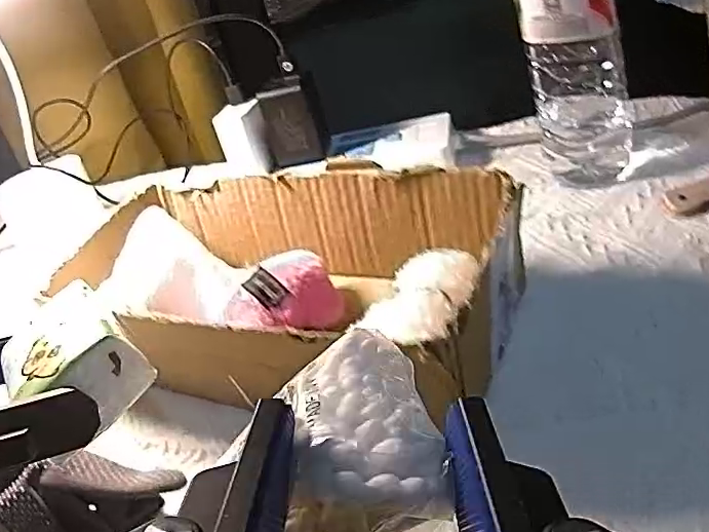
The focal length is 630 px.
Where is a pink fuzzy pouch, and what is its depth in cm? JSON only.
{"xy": [288, 288], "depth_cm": 33.7}
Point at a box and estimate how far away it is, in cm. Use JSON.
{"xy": [363, 219], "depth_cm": 36.1}
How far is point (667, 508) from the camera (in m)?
0.20
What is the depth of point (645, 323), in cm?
28.6
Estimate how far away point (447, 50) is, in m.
0.91
